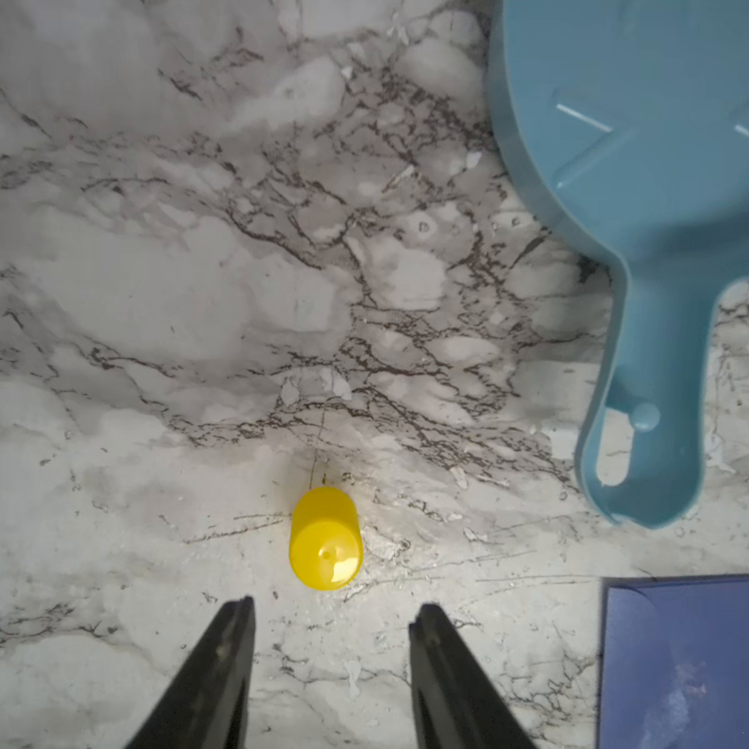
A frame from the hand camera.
The yellow cap lies roughly 4.3cm from the fingertips.
